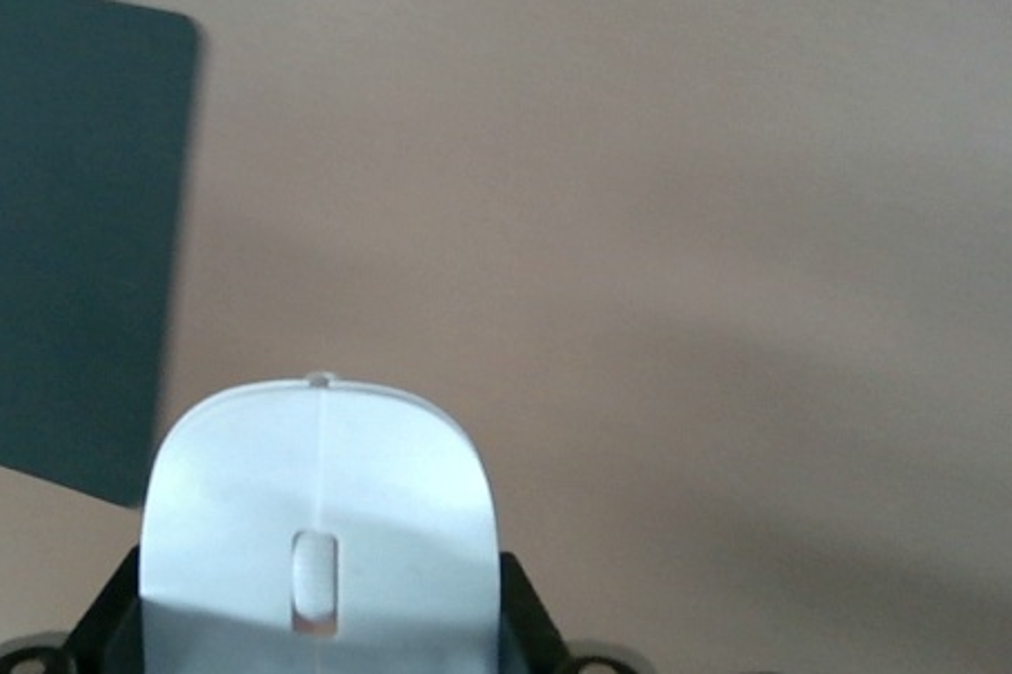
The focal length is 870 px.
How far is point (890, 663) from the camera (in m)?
0.311
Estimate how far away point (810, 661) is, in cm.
31.8
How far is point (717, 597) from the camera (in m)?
0.321
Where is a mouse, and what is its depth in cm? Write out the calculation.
Location: (319, 543)
Endpoints: (141, 595), (499, 595)
Size in pixels = 499 - 141 = 358 px
True size ~ 5.3 cm
Depth = focal length * true size / size in pixels = 870 * 5.3 / 358 = 12.9 cm
